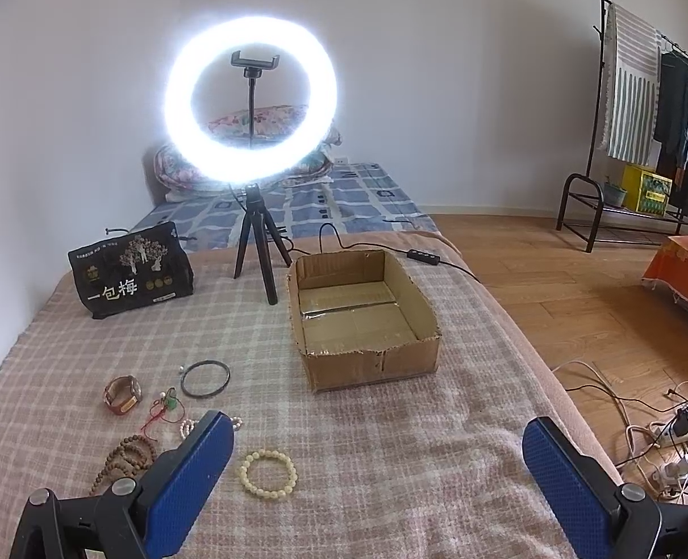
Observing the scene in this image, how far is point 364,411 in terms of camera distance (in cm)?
38.2

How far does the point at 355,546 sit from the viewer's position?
0.241 meters

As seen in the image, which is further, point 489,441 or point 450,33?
point 450,33

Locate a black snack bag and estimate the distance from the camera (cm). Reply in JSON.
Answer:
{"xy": [130, 270], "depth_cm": 57.2}

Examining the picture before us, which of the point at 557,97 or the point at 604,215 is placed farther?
the point at 604,215

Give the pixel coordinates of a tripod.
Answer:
(253,105)

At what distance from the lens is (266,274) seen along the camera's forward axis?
0.604 m

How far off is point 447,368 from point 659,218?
2277 mm

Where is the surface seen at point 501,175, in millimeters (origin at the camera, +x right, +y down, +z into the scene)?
(940, -653, 1914)

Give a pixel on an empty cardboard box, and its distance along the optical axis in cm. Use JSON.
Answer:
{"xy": [366, 309], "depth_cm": 55.2}

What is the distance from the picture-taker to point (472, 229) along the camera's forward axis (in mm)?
1803

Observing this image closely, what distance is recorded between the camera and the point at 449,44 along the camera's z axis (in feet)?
4.955

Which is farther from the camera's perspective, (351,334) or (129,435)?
(351,334)

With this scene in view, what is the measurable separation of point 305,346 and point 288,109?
3.637ft

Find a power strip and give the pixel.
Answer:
(674, 439)

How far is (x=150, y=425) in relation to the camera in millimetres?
360

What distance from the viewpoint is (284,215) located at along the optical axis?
106.9cm

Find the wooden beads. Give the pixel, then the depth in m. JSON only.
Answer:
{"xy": [125, 458], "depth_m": 0.307}

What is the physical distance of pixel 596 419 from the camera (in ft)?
2.193

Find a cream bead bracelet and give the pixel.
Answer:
(267, 472)

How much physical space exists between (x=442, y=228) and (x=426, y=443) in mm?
1592

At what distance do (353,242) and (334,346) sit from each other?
37.4 cm

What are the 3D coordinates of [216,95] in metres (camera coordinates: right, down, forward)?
(-0.664, -0.952, 1.533)
